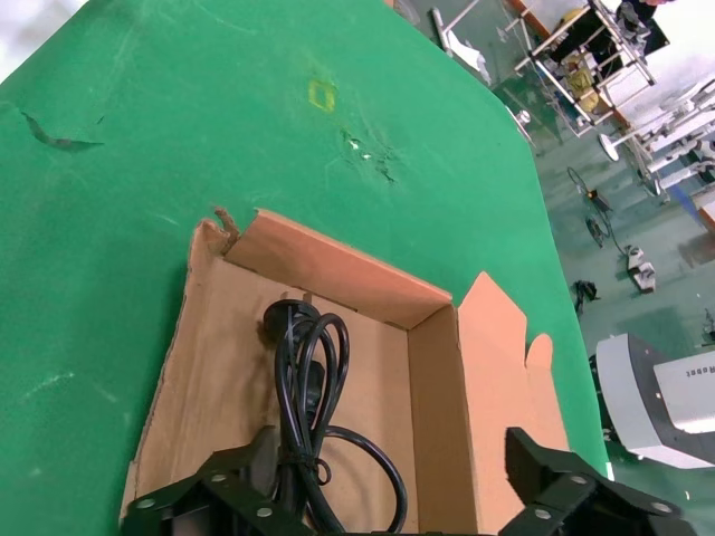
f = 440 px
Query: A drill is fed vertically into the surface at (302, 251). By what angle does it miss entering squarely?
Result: 82°
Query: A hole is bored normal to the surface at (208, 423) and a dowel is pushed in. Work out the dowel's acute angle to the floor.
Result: 89°
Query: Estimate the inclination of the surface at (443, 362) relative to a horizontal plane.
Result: 84°
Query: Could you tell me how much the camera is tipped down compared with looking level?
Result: 43°
